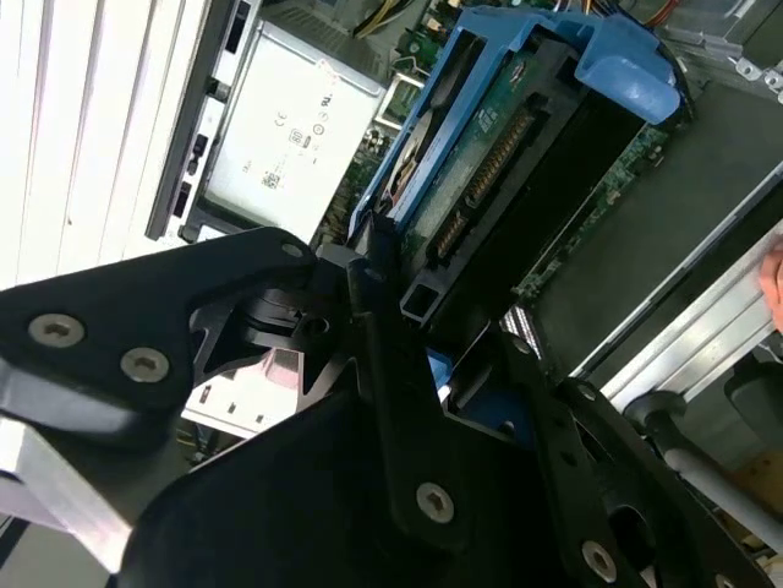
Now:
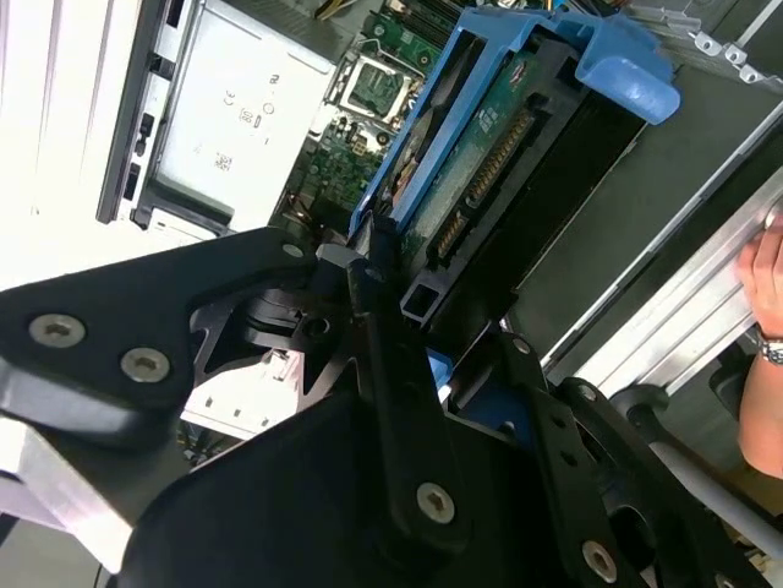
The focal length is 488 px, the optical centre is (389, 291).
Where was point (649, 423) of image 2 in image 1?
[666, 429]
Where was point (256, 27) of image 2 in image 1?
[309, 51]
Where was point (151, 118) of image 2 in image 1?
[204, 138]
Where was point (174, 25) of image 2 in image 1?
[232, 51]
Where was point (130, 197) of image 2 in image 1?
[179, 214]
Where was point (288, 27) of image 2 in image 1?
[336, 50]
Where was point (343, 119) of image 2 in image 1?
[375, 133]
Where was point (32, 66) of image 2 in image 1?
[71, 81]
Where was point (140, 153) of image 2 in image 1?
[191, 172]
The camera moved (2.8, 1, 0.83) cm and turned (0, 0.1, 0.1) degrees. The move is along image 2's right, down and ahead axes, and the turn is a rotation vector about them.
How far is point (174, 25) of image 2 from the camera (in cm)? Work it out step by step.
In image 1: (232, 51)
Lens distortion: small
Corrected for the turn = (232, 51) rotated by (0, -0.1, -0.1) degrees = (231, 51)
Parallax in x = 231 - 174 = 57 px
Pixels from centre = 231 - 389 = -158 px
Depth = (focal length * move right - pixels from centre * move ahead) / parallax = (488 * 2.8 - (-158) * 0.83) / 57 = (1366.4 - (-131.14)) / 57 = 1497.54 / 57 = 26.3 cm
